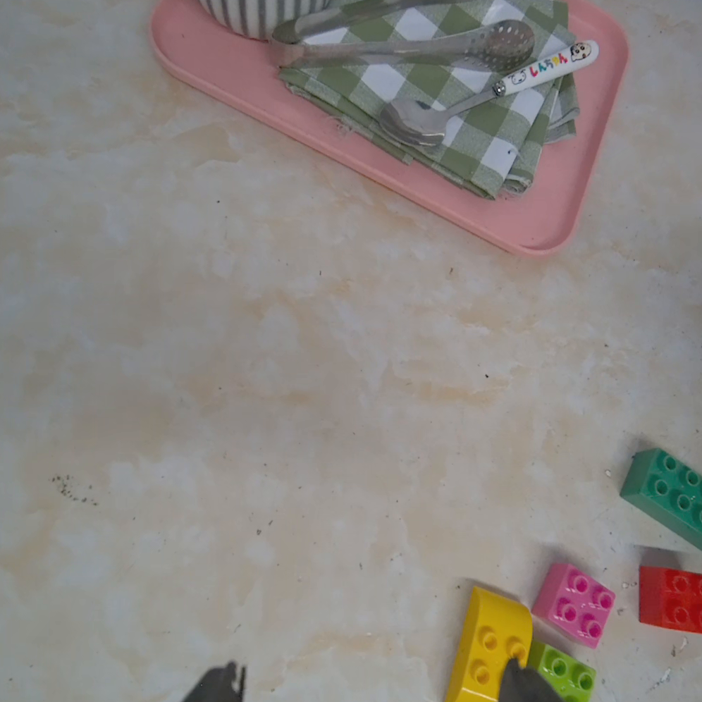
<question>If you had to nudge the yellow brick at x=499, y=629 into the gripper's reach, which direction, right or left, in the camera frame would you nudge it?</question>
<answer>left</answer>
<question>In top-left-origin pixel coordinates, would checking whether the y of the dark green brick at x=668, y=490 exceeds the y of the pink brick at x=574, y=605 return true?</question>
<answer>no</answer>
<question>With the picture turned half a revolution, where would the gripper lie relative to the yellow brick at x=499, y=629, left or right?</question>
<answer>right</answer>
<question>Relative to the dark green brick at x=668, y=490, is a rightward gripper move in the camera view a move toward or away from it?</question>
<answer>toward</answer>
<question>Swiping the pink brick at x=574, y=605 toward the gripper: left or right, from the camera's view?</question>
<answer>left</answer>
